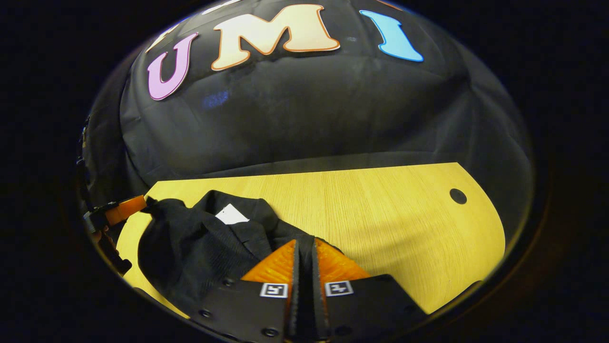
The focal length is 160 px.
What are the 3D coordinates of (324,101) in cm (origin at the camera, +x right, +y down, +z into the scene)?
(5.9, -25.0, 34.7)

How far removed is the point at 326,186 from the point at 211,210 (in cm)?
23.4

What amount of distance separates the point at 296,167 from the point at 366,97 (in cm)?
31.8

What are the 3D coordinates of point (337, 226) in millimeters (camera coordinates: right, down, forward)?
(53, 66, 222)

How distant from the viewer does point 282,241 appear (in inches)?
7.95

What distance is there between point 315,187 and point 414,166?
0.834 feet

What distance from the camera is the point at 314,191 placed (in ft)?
0.961

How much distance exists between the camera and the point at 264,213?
9.57 inches

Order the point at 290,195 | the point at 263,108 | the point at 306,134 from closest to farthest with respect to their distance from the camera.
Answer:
the point at 290,195 → the point at 263,108 → the point at 306,134

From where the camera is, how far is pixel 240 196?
0.313 meters

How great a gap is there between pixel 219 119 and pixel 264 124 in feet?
0.468

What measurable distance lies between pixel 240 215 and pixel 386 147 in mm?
472

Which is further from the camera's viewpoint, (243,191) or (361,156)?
(361,156)

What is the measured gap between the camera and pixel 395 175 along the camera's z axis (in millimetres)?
292

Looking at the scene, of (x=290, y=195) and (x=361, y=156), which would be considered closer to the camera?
(x=290, y=195)

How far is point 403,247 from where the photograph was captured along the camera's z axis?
0.166 m

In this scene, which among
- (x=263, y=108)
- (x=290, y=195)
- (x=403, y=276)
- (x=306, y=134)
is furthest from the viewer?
(x=306, y=134)

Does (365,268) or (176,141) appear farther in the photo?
(176,141)

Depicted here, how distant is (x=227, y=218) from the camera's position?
251 millimetres

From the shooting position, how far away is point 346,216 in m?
0.233

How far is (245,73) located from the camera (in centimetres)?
28.5

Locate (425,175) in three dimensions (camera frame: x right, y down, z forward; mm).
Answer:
(280, -29, 273)

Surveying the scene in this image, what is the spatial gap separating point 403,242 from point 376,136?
367 millimetres
